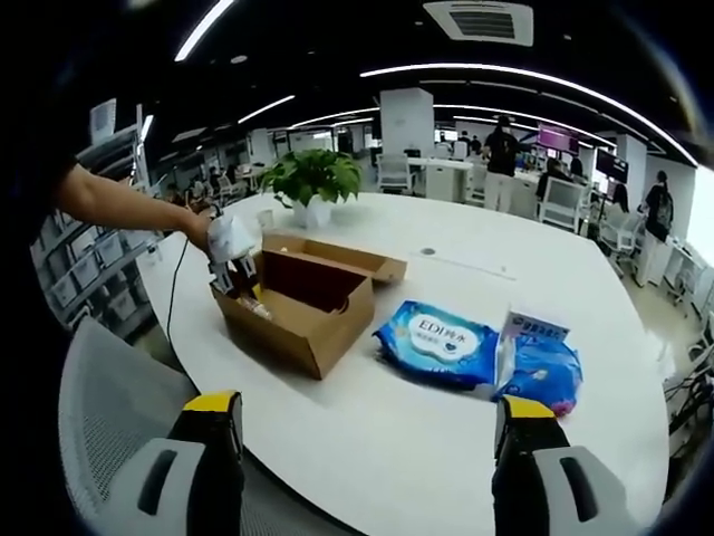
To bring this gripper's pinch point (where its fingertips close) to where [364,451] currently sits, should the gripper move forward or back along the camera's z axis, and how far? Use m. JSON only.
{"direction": "forward", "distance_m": 0.103}

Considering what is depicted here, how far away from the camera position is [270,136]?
16.183 feet

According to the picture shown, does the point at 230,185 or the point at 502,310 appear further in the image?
the point at 230,185

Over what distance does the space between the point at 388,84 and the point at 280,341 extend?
19.523 ft

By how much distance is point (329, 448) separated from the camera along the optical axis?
235mm

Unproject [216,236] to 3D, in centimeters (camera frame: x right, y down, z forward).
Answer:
(-22.6, -7.6, 29.7)

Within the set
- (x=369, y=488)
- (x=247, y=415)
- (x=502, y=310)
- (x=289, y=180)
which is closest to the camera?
(x=369, y=488)

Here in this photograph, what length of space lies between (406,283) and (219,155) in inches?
256.09

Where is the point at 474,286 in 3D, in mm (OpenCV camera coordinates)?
(237, -1, 487)

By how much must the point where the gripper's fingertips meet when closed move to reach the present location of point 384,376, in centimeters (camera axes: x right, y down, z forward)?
(1.3, 7.4, 19.4)

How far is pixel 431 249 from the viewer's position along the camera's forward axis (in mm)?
643

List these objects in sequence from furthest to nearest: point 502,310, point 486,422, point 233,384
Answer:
point 502,310, point 233,384, point 486,422

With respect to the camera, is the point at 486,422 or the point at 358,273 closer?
the point at 486,422

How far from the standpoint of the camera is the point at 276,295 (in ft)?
1.645

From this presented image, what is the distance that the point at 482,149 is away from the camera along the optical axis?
2.292 metres

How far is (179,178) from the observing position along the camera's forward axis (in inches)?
156.66

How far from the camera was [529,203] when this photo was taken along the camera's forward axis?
2306mm

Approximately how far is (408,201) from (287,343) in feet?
3.201

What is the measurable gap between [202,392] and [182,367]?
0.106m

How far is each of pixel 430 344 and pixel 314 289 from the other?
250 mm

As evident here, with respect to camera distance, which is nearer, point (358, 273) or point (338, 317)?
point (338, 317)

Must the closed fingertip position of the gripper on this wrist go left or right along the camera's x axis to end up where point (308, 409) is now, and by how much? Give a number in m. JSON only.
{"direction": "left", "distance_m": 0.091}

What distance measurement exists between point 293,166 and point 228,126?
6.229 m

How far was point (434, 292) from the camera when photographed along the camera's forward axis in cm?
48.0

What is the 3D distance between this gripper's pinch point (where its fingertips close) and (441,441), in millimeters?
185

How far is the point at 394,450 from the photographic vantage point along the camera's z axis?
0.754ft

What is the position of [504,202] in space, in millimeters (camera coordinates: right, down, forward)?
(1634, -1003, 2348)
